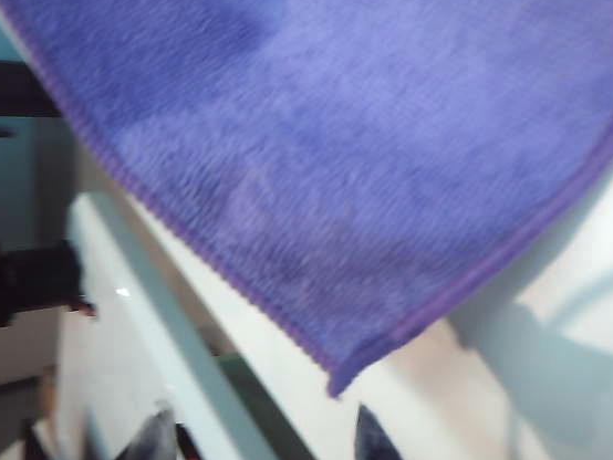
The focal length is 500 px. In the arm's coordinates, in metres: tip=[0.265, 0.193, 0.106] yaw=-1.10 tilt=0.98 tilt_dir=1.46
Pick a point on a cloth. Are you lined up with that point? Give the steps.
Cloth: pixel (342, 116)
Spot straight below the gripper: (496, 336)
Error right in the image: about -0.031 m
Error up in the image: about 0.062 m
Image right, in the arm's axes = (cos(yaw), sin(yaw)) = (cos(-1.10), sin(-1.10)) = (0.454, -0.891)
Image up, in the arm's axes = (-sin(yaw), cos(yaw)) = (0.891, 0.454)
Move = error right * image right + error up * image up = -0.031 * (0.454, -0.891) + 0.062 * (0.891, 0.454) = (0.041, 0.056) m
New position = tip + move = (0.265, 0.193) + (0.041, 0.056) = (0.306, 0.249) m
Distance to move = sqrt(0.041^2 + 0.056^2) = 0.069 m
Lined up (within 0.02 m)? 0.069 >= 0.02, so no
